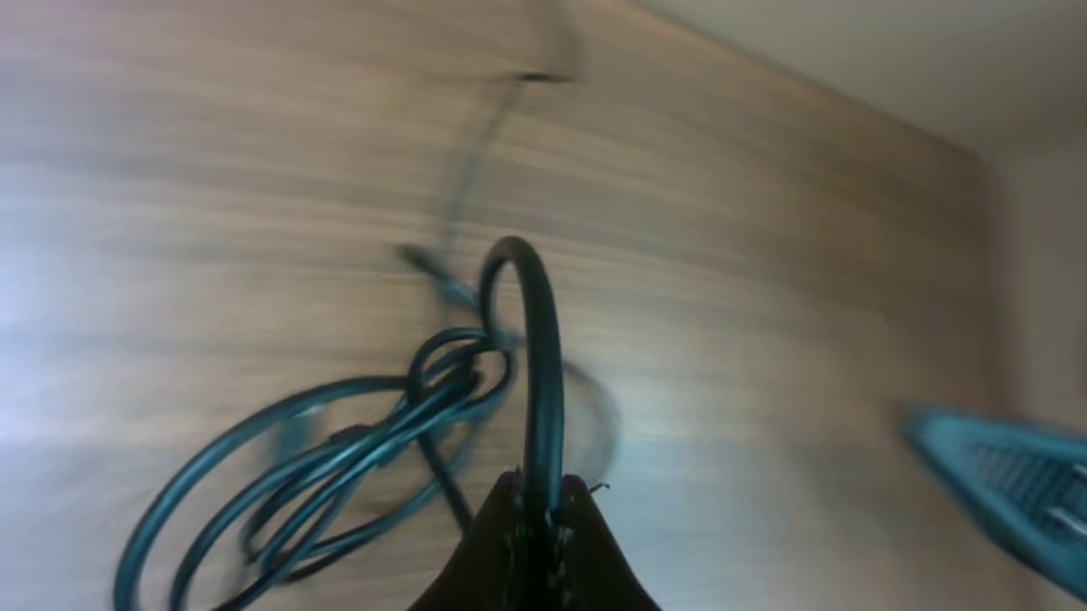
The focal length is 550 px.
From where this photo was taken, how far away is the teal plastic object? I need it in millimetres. 236
